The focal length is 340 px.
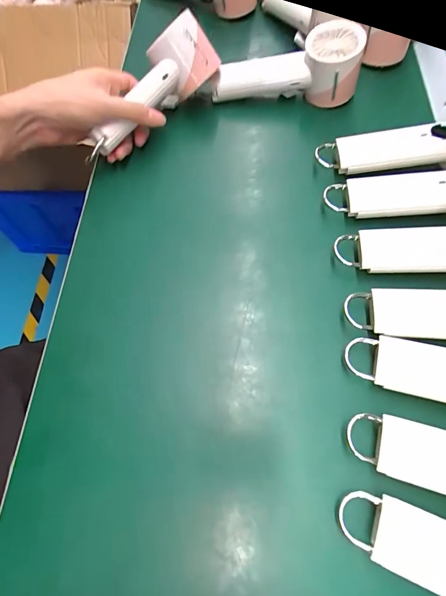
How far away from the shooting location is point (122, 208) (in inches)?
17.58

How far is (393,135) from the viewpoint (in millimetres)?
353

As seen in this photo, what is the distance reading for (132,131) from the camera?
0.367 m

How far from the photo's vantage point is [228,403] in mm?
279

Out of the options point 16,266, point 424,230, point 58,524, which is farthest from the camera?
point 16,266

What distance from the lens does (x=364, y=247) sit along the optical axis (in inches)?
12.26

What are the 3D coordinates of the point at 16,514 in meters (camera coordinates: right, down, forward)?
(-0.149, 0.157, 0.246)

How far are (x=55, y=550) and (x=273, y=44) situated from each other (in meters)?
0.745

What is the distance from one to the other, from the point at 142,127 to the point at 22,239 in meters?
0.939

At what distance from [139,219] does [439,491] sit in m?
0.416

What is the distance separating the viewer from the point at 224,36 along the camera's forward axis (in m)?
0.476

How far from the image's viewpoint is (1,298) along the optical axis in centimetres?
127.1

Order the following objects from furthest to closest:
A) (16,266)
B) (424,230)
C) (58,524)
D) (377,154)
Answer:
(16,266) > (377,154) > (424,230) > (58,524)

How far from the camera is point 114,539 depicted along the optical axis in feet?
0.828

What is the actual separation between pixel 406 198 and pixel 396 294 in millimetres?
103

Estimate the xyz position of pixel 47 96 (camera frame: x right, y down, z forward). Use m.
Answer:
(-0.159, -0.183, 0.308)

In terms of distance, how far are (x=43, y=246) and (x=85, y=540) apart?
1085 millimetres

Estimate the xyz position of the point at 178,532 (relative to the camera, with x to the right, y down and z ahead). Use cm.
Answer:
(-3.3, 17.6, 25.5)

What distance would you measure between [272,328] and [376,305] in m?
0.090

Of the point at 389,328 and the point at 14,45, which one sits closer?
the point at 389,328

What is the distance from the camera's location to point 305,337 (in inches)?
11.99

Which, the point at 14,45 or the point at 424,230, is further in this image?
the point at 14,45

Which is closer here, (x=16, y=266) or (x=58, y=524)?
(x=58, y=524)
